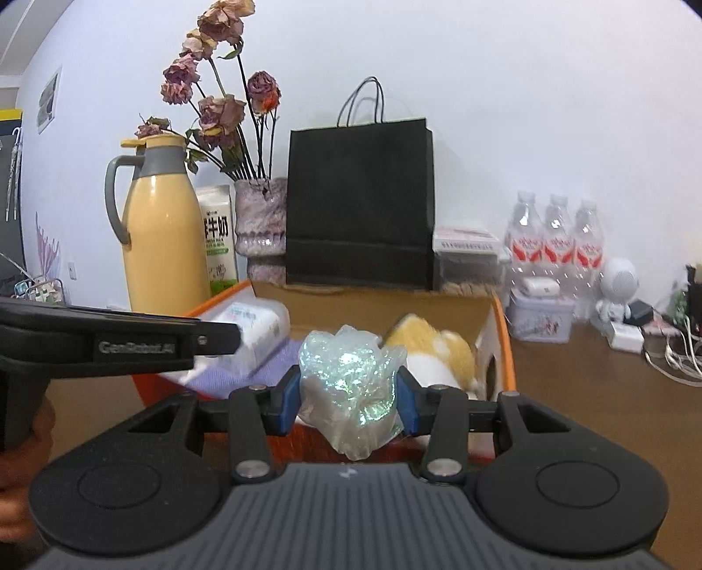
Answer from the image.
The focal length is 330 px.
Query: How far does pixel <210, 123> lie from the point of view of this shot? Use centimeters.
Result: Close to 45.7 centimeters.
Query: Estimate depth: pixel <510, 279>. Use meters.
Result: The depth is 0.490 meters.
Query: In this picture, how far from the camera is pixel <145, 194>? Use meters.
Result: Pixel <145, 194> sits about 0.379 meters away.
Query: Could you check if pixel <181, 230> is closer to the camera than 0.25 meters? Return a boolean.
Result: False
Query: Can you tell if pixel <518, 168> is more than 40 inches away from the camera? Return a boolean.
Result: False
